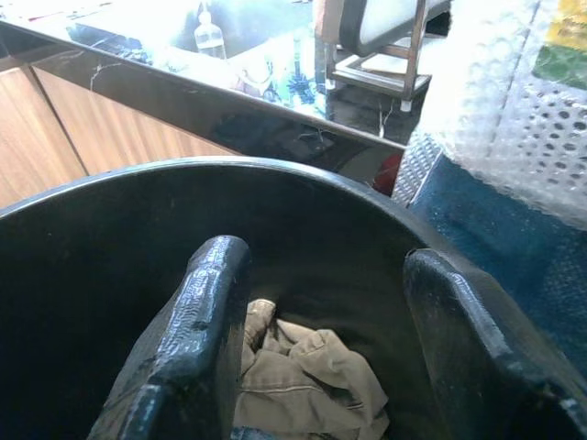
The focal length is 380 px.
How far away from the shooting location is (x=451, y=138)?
0.755 ft

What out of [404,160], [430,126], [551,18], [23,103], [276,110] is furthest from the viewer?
[23,103]

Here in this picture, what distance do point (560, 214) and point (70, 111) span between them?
1044 mm

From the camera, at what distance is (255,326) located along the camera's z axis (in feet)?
0.938

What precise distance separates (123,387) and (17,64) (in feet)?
3.761

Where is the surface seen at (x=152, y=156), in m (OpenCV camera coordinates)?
(-0.316, -0.138, 0.817)

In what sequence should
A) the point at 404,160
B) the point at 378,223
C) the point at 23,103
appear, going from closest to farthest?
the point at 378,223, the point at 404,160, the point at 23,103

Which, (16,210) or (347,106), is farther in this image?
(347,106)

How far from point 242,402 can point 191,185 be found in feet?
0.480

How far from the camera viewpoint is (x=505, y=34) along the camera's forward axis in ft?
0.550

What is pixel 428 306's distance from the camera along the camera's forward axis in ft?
0.280

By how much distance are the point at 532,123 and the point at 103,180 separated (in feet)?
0.722

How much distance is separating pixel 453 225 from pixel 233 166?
17.2 centimetres

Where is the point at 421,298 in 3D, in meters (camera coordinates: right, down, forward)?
(0.030, 0.019, 0.090)

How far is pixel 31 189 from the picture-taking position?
3.329 feet

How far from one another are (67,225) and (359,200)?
164 millimetres

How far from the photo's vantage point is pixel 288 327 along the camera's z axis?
0.963 feet

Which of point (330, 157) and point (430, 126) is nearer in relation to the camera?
point (430, 126)

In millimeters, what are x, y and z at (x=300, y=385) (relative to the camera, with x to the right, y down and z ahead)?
(2, 113, 254)

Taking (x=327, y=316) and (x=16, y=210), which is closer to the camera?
(x=16, y=210)

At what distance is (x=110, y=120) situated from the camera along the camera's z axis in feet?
2.768

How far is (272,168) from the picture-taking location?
0.198 m

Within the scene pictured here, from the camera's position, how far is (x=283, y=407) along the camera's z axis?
0.245m
